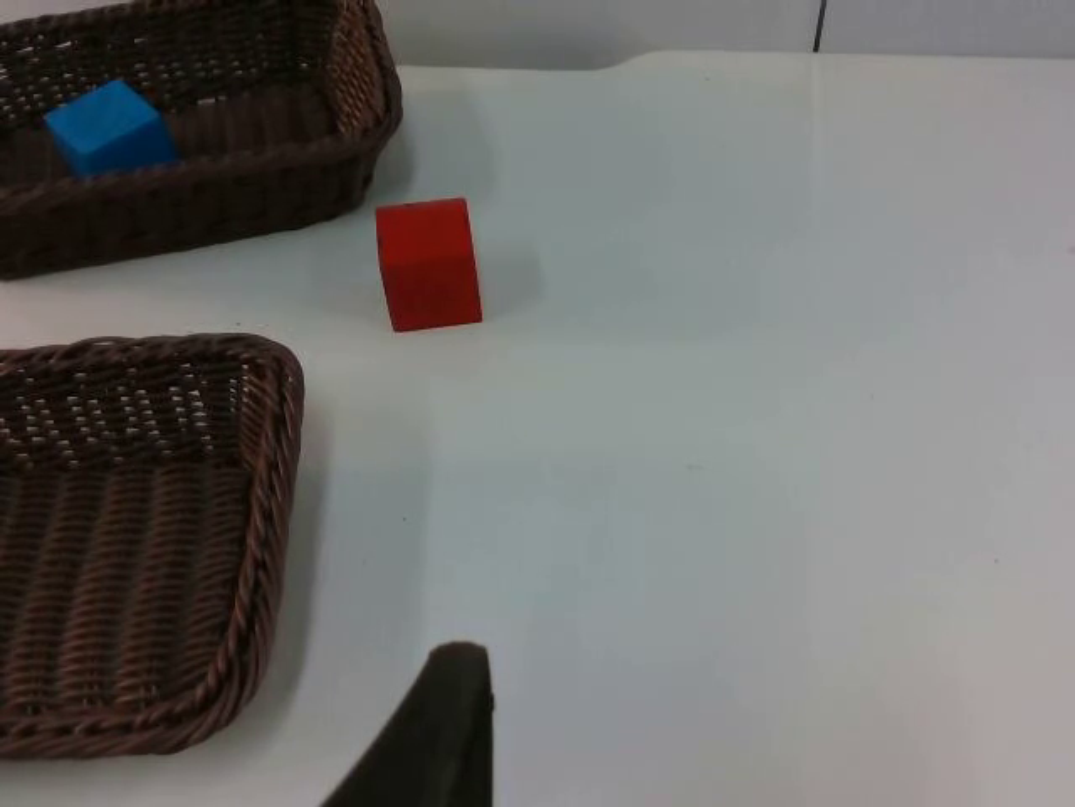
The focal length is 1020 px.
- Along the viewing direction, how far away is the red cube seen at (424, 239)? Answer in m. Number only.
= 0.533
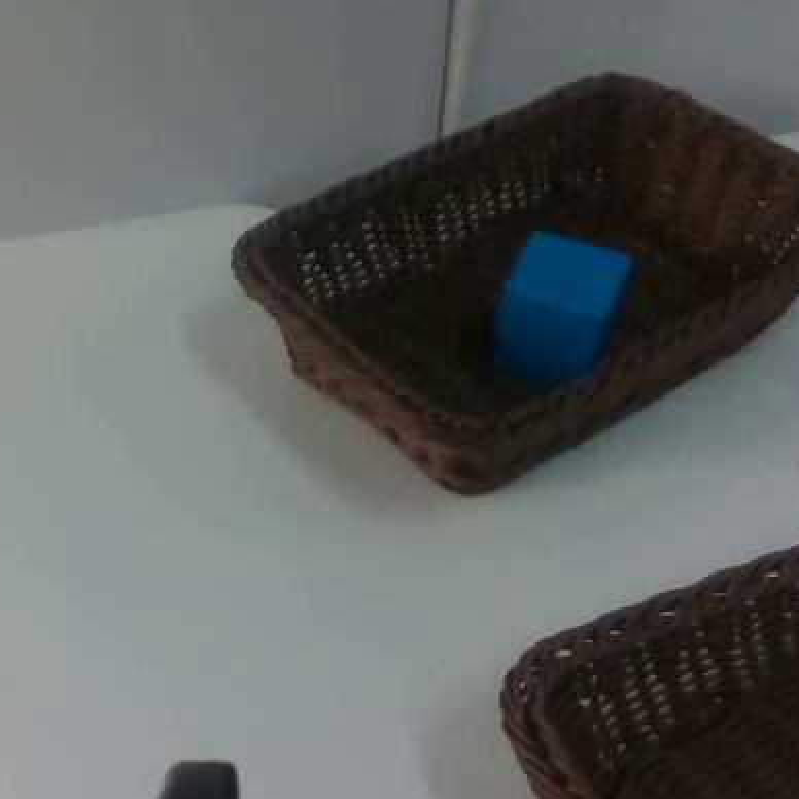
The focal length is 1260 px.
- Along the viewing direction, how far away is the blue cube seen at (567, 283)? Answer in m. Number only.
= 0.599
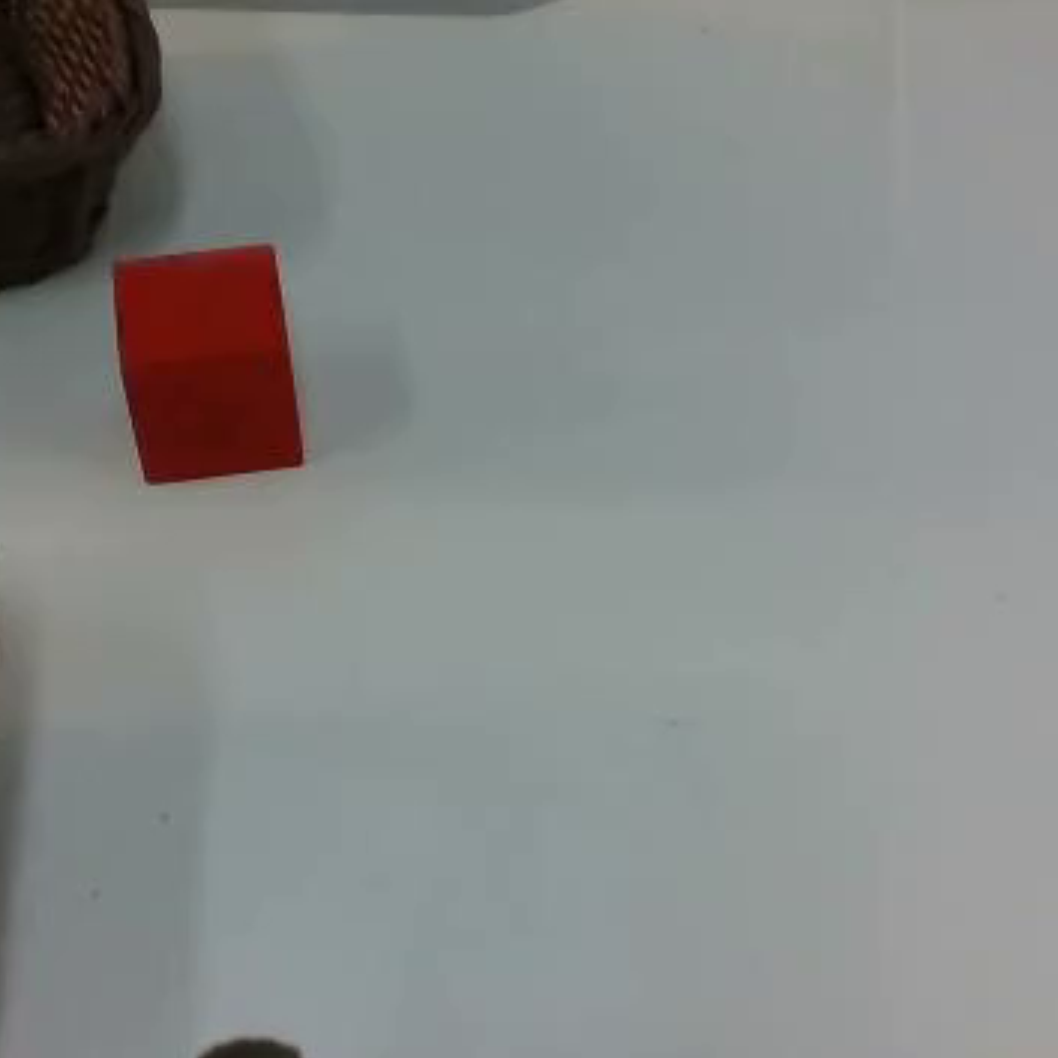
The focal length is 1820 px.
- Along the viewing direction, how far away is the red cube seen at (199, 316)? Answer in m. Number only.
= 0.534
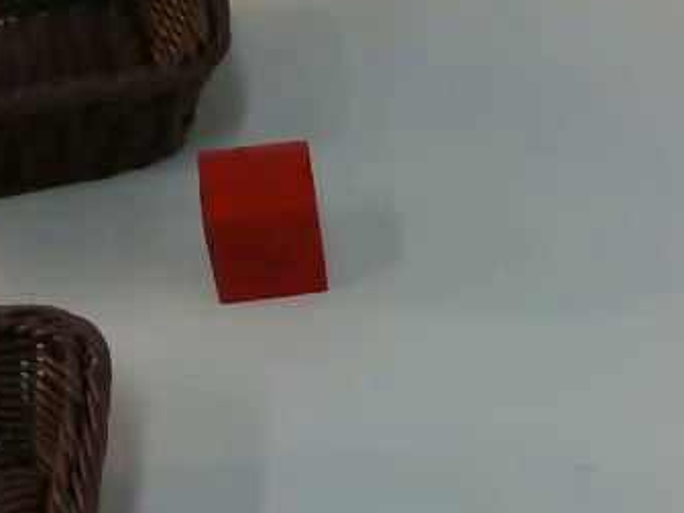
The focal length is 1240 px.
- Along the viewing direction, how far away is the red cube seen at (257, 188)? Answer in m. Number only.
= 0.534
